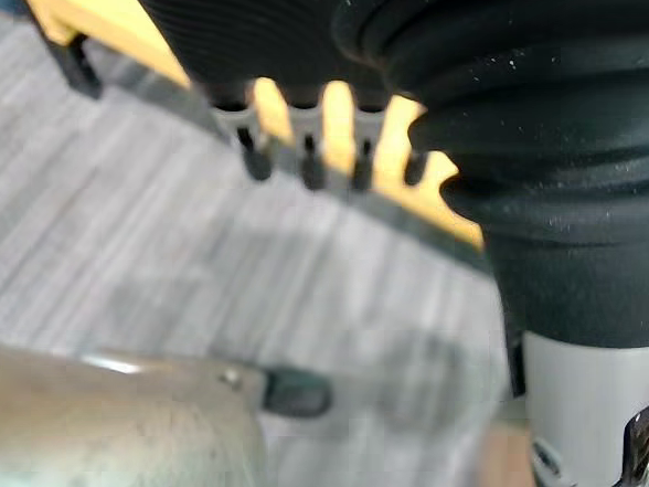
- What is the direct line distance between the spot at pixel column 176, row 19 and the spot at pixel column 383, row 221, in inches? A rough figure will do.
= 21
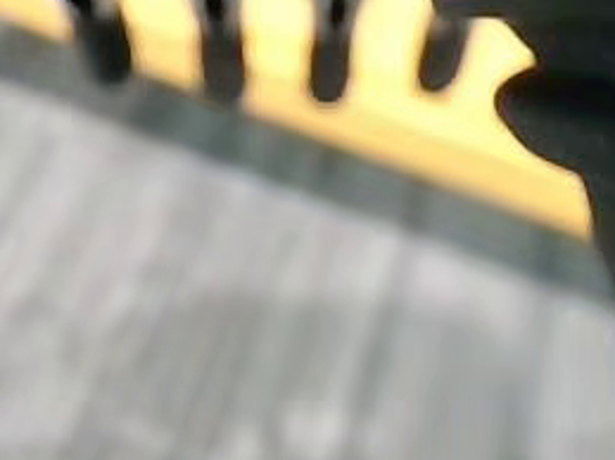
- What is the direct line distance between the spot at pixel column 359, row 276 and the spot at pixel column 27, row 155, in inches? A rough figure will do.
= 11
